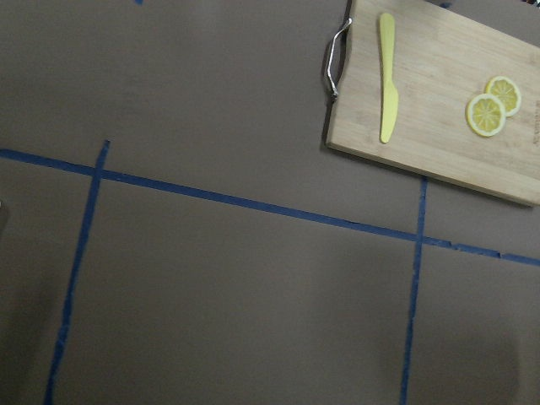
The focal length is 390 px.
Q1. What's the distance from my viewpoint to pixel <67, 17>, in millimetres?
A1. 443 millimetres

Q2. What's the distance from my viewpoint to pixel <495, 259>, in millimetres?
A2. 540 millimetres

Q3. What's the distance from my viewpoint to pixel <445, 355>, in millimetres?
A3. 506 millimetres

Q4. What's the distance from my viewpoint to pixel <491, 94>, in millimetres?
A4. 545 millimetres

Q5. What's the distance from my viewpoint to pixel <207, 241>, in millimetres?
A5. 452 millimetres

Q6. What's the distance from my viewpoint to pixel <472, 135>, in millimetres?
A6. 537 millimetres

